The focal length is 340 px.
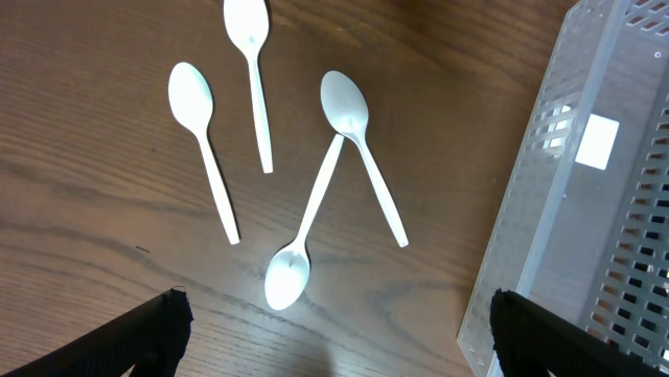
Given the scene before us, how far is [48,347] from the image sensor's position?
0.310m

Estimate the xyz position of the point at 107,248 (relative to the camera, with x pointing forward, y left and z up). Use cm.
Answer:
(30.7, 20.9, -5.4)

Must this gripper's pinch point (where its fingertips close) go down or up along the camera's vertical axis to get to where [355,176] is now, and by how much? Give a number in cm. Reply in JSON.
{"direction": "up", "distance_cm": 4.5}

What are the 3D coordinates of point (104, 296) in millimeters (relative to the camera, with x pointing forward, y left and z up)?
(308, 214, -99)

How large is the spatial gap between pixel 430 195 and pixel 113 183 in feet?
0.938

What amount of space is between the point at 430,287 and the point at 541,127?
167 millimetres

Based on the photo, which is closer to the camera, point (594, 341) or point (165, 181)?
point (594, 341)

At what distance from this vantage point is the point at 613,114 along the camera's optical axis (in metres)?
0.301

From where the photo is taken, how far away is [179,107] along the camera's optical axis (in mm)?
299

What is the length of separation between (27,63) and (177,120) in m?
0.142

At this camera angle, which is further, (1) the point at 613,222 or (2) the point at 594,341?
(1) the point at 613,222

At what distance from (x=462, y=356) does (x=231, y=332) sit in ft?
0.701

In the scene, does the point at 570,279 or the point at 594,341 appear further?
the point at 570,279

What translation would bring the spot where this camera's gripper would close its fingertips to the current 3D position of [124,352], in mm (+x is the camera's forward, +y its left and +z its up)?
(-26, 43, 0)

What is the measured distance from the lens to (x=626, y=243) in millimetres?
290

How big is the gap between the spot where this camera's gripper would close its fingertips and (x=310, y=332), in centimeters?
23.7

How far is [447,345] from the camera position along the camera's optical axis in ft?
1.020

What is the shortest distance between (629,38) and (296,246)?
0.349m

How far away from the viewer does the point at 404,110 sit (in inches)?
11.92

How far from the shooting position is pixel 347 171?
30.5 cm

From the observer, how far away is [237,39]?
296mm

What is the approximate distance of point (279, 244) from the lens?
30.7 cm

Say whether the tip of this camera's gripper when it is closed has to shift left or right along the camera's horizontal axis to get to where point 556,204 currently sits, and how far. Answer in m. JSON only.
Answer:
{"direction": "right", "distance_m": 0.146}

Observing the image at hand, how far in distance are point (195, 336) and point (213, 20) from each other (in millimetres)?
286

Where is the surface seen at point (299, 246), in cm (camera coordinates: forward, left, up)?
(30.4, 3.3, -5.1)
